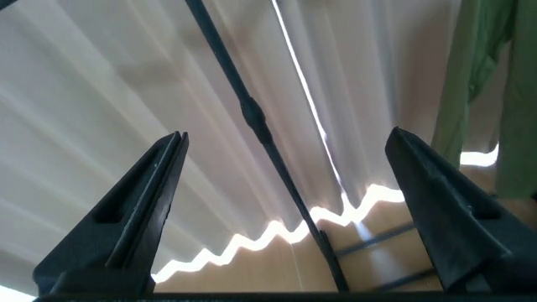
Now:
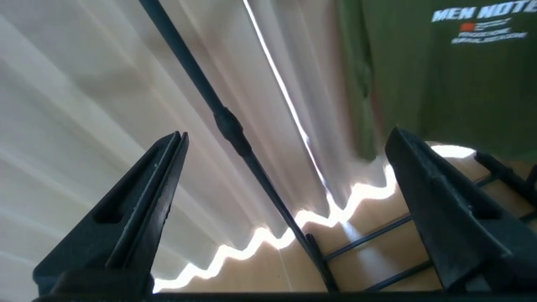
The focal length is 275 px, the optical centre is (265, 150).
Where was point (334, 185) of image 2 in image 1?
[349, 185]
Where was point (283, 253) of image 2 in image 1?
[295, 248]
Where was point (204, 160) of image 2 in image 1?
[226, 150]
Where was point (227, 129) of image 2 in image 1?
[251, 117]
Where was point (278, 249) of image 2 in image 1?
[290, 243]
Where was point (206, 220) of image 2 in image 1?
[224, 208]
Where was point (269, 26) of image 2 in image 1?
[295, 26]
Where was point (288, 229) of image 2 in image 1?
[302, 223]
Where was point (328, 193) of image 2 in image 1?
[343, 192]
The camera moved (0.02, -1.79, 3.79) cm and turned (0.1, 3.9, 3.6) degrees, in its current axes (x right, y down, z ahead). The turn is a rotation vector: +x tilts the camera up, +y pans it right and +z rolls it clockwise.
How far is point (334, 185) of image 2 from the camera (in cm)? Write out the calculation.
Match in image 1: (349, 185)
Lens distortion: small
With the camera's turn undone = (349, 185) rotated by (-0.1, -3.9, -3.6) degrees = (331, 180)
Shift in y = 180 - 185 = -5 px, too small to triangulate
Estimated depth ≈ 100.8 cm
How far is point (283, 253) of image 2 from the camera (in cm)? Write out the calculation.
Match in image 1: (295, 248)
Lens distortion: small
With the camera's turn undone = (295, 248) rotated by (-0.1, -3.9, -3.6) degrees = (282, 246)
Shift in y = 246 - 253 = -7 px, too small to triangulate
Estimated depth ≈ 112.2 cm
